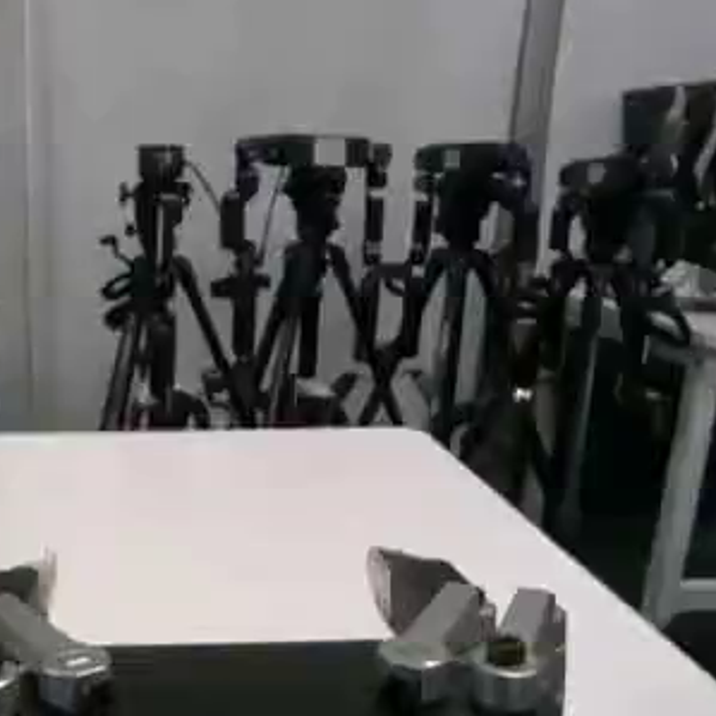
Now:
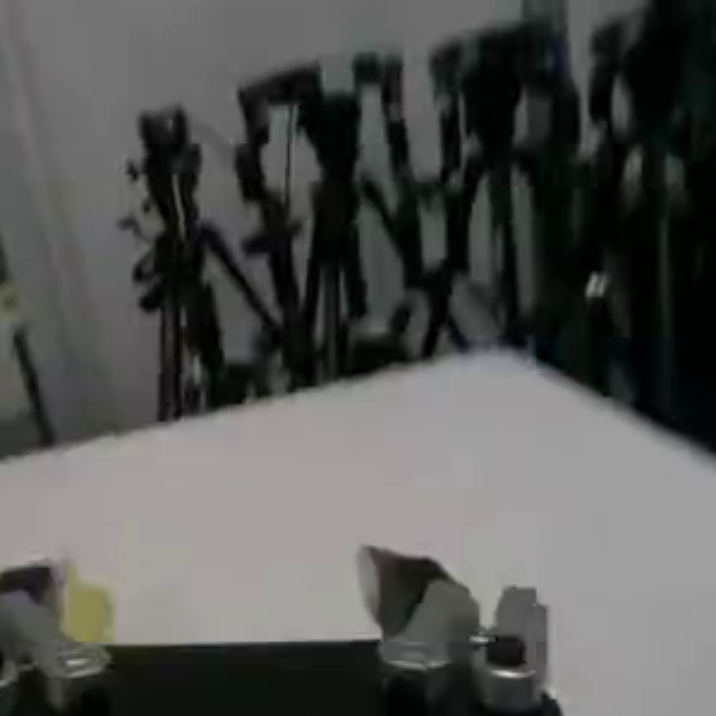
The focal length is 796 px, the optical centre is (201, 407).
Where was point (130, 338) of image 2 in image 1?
[87, 349]
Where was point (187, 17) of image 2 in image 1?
[205, 65]
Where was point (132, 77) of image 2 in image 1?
[142, 107]
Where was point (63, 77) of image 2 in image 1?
[77, 92]
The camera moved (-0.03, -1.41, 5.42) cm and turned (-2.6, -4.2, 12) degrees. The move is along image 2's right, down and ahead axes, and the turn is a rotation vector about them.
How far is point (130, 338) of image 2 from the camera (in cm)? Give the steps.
Match in image 1: (87, 349)
Lens distortion: small
Without the rotation = (87, 349) rotated by (2.6, 4.2, -12) degrees = (132, 332)
Parallax in y = 332 - 338 = -6 px, too small to triangulate
Estimated depth: about 169.6 cm
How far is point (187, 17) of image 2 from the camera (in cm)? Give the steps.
Match in image 1: (205, 65)
Lens distortion: small
Without the rotation = (205, 65) rotated by (2.6, 4.2, -12) degrees = (187, 22)
Parallax in y = 22 - 17 = 5 px, too small to triangulate
Estimated depth: about 154.0 cm
